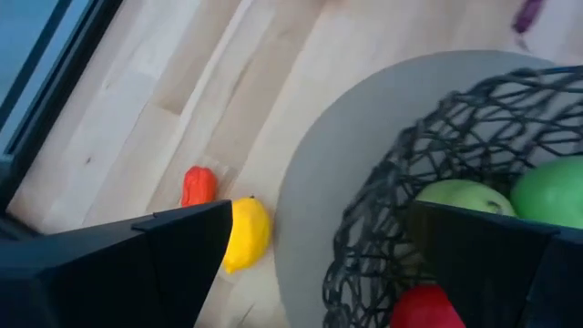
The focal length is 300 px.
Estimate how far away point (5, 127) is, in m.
0.348
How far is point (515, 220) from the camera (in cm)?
7.2
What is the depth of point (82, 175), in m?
0.338
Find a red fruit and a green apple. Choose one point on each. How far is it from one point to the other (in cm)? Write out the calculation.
Red fruit: at (424, 310), depth ≈ 21.4 cm
Green apple: at (466, 194), depth ≈ 19.2 cm
Offset in the image plane ≈ 8.9 cm
Depth offset = 21.4 − 19.2 = 2.2 cm
Distance = √(offset in the image plane² + depth offset²) = √(8.9² + 2.2²) = 9.2 cm
